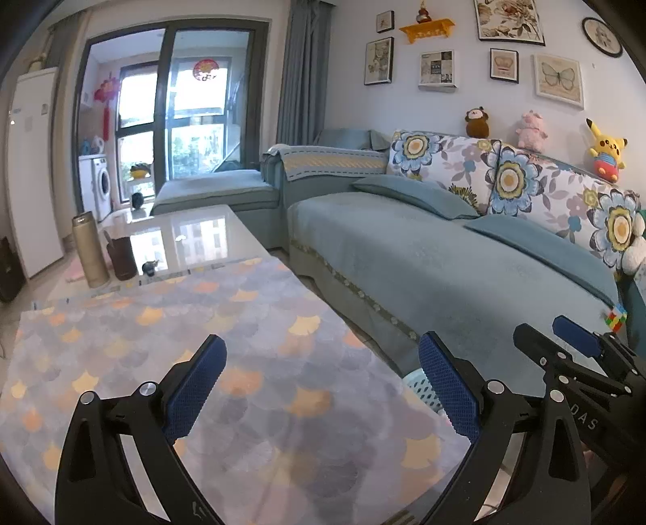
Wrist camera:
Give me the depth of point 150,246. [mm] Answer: 652 millimeters
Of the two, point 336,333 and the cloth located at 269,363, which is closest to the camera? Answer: The cloth located at 269,363
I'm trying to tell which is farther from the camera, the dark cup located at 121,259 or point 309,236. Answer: Point 309,236
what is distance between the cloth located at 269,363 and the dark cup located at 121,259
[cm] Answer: 46.1 centimeters
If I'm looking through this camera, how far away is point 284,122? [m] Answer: 2.115 meters
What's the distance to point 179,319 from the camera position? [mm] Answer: 382 millimeters
